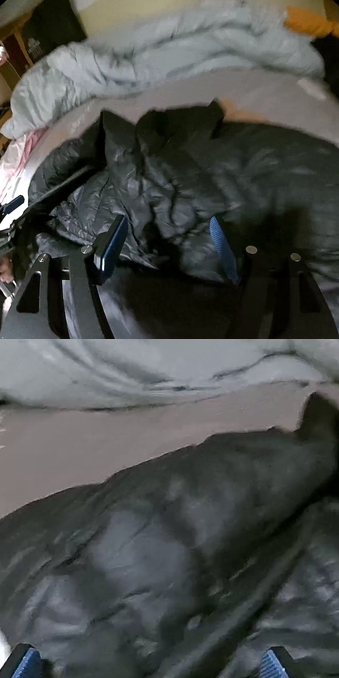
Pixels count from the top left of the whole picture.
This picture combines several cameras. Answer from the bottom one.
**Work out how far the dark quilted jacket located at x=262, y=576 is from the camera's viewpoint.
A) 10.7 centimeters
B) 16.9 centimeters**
B

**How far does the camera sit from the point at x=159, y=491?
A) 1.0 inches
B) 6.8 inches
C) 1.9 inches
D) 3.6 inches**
B

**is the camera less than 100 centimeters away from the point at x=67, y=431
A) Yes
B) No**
A

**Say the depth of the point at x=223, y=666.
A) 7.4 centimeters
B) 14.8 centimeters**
B

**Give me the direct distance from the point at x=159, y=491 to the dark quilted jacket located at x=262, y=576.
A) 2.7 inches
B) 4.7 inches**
A

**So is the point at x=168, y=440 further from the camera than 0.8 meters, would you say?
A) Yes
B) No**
B

